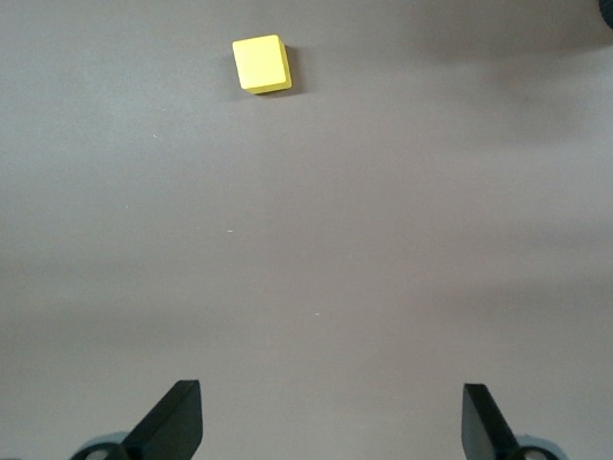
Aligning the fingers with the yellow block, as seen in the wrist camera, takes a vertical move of 20.5 cm up.
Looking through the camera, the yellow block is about 47.0 cm away.
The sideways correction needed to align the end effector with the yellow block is 9.6 cm left.
